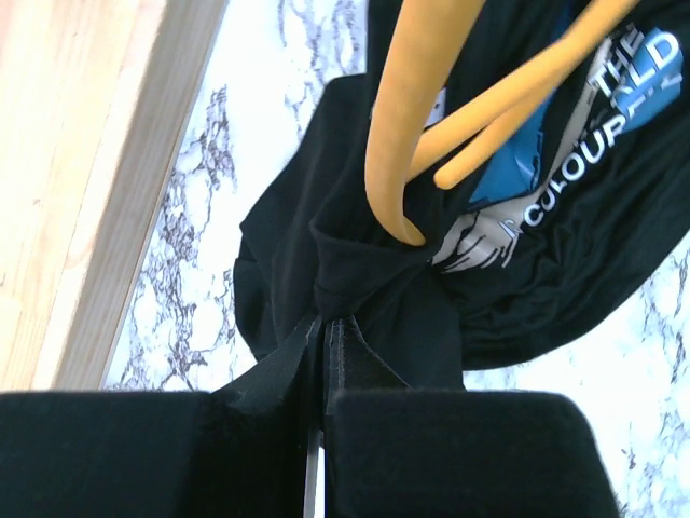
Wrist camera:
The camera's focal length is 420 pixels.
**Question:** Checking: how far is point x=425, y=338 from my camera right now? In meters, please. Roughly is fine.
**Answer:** About 0.22 meters

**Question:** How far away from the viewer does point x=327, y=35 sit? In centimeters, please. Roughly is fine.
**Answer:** About 26 centimeters

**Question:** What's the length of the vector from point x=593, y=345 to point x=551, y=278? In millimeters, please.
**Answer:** About 61 millimeters

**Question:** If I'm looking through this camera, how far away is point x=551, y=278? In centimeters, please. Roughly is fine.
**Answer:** About 23 centimeters

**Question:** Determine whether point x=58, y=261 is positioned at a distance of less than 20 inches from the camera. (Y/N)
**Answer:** Y

